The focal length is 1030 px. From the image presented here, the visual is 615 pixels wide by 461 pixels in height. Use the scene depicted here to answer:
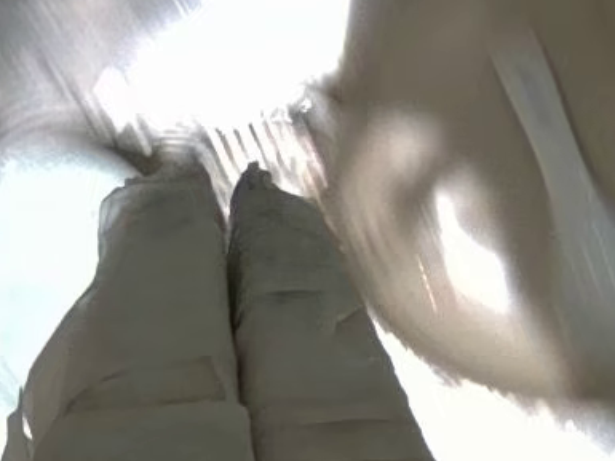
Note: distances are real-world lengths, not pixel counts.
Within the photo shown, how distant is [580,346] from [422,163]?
0.320 feet

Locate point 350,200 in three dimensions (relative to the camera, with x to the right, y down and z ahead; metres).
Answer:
(0.016, -0.013, 0.448)

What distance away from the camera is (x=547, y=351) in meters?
0.443

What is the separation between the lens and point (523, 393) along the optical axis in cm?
44.6

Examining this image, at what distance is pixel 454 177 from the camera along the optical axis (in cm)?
44.4

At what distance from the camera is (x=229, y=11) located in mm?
454

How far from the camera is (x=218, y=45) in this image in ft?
1.491

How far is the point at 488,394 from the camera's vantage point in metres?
0.448

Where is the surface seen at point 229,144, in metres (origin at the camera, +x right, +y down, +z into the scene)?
(-0.036, -0.038, 0.455)

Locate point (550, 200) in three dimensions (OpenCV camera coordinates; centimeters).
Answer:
(9.4, -1.2, 43.8)

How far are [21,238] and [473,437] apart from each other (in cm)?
21.5

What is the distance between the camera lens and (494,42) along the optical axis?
0.438 metres

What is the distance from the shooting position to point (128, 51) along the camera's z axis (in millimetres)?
456

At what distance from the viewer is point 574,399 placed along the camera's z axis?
44.3cm
